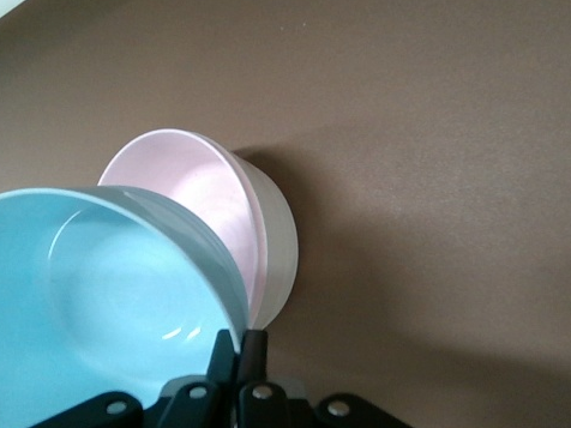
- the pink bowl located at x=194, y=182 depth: 26 cm
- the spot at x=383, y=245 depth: 22 cm
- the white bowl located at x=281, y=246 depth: 23 cm
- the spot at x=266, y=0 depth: 26 cm
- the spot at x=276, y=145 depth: 25 cm
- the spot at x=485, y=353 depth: 19 cm
